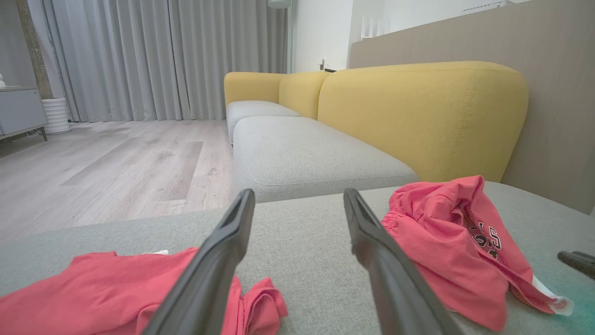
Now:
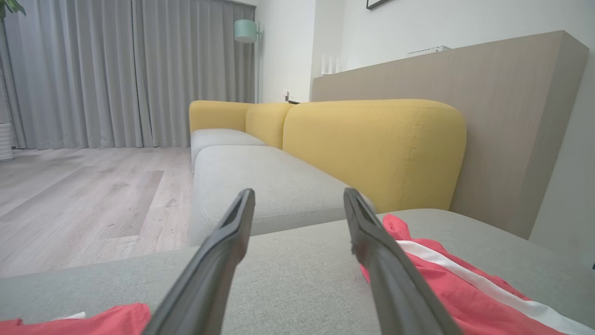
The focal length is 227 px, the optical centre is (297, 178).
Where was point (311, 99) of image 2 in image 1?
[349, 66]
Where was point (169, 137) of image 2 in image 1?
[206, 110]
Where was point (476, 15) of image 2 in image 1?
out of view
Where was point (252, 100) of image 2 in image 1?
[284, 70]
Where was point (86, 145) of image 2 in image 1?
[131, 118]
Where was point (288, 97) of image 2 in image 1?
[323, 66]
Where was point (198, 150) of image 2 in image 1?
[235, 121]
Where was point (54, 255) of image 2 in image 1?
[115, 214]
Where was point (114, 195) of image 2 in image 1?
[161, 164]
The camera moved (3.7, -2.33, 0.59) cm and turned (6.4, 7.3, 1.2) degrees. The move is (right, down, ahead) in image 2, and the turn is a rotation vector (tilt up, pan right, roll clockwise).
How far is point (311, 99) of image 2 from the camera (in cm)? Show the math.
Same point in image 1: (349, 66)
Lens distortion: small
With the camera's turn undone = (349, 66) rotated by (-6.4, -7.3, -1.2) degrees = (316, 97)
Parallax in x = 316 - 311 = 5 px, too small to triangulate
Estimated depth ~ 194.7 cm
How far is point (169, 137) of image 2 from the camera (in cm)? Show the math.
Same point in image 1: (206, 110)
Lens distortion: small
With the camera's turn undone = (206, 110) rotated by (-6.4, -7.3, -1.2) degrees = (172, 136)
Parallax in x = 172 - 169 = 3 px, too small to triangulate
Estimated depth ~ 322.8 cm
